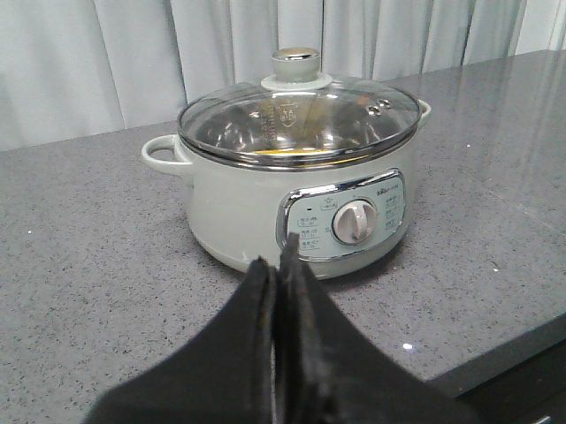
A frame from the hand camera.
far object the spot at (205, 261) vs the spot at (335, 197)	the spot at (205, 261)
extra camera distance the spot at (498, 67) compared to the spot at (317, 309)	927 millimetres
closest between the spot at (237, 28) and the spot at (437, 259)	the spot at (437, 259)
measured depth of the spot at (409, 329)	369 millimetres
straight-line distance the spot at (335, 197) to the spot at (498, 67)	860 millimetres
straight-line distance the spot at (317, 309) to the spot at (205, 261)	382 millimetres
